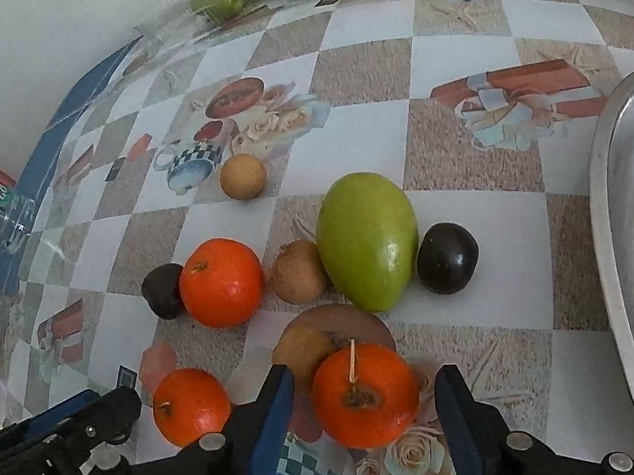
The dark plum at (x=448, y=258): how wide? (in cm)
2.2cm.
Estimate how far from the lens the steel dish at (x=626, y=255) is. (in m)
0.116m.
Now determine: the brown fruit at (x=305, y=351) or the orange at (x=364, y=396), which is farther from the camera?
The brown fruit.
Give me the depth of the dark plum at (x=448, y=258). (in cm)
12.5cm.
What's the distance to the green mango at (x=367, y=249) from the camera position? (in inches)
4.9in.
